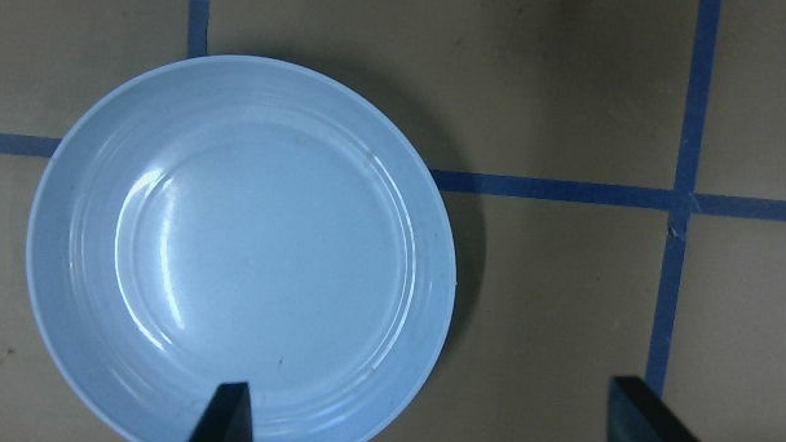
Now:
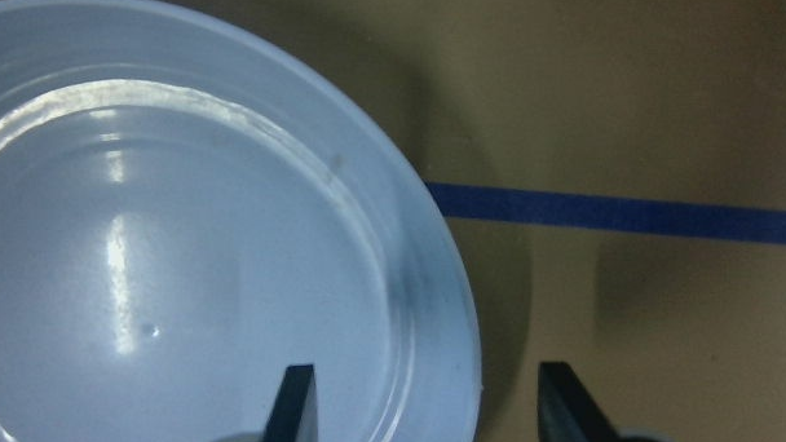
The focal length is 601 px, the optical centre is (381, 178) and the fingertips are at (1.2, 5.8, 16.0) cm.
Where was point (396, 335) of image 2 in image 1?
[404, 263]
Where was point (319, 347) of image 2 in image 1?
[356, 271]
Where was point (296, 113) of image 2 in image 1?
[351, 124]
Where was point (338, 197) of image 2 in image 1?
[371, 175]
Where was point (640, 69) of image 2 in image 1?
[545, 103]
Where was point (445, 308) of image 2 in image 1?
[434, 241]
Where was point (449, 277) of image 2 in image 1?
[437, 222]
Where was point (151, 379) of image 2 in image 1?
[247, 294]
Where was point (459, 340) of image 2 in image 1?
[443, 260]
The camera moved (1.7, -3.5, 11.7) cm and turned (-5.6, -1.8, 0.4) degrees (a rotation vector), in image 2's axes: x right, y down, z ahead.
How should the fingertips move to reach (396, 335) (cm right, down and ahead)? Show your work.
In image 1: (404, 263)
Lens distortion: small
Without the rotation = (404, 263) rotated by (5.6, 1.8, -0.4) degrees = (423, 204)
Parallax in y = 204 - 335 = -131 px
Pixels from centre = 204 - 178 = 26 px
Depth = (focal length * move down - pixels from centre * move ahead) / parallax = (601 * (-3.5) - 26 * 11.7) / (-131) = (-2103.5 - 304.2) / (-131) = -2407.7 / (-131) = 18.4 cm
Right of the camera = (x - centre x) * depth / focal length = (396 - 381) * 18.4 / 601 = 0.5 cm
Down from the camera = (y - centre y) * depth / focal length = (335 - 178) * 18.4 / 601 = 4.8 cm
Offset = (right, down, depth) - fingertips = (0.5, 4.8, 18.4) - (1.2, 5.8, 16.0) = (-0.7, -1.0, 2.4) cm
Would the fingertips close on that exact spot? no
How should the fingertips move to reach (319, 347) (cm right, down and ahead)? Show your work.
In image 1: (356, 271)
Lens distortion: small
Without the rotation = (356, 271) rotated by (5.6, 1.8, -0.4) degrees = (376, 212)
Parallax in y = 212 - 347 = -135 px
Pixels from centre = 212 - 178 = 34 px
Depth = (focal length * move down - pixels from centre * move ahead) / parallax = (601 * (-3.5) - 34 * 11.7) / (-135) = (-2103.5 - 397.8) / (-135) = -2501.3 / (-135) = 18.5 cm
Right of the camera = (x - centre x) * depth / focal length = (319 - 381) * 18.5 / 601 = -1.9 cm
Down from the camera = (y - centre y) * depth / focal length = (347 - 178) * 18.5 / 601 = 5.2 cm
Offset = (right, down, depth) - fingertips = (-1.9, 5.2, 18.5) - (1.2, 5.8, 16.0) = (-3.1, -0.6, 2.5) cm
Would the fingertips close on that exact spot? no
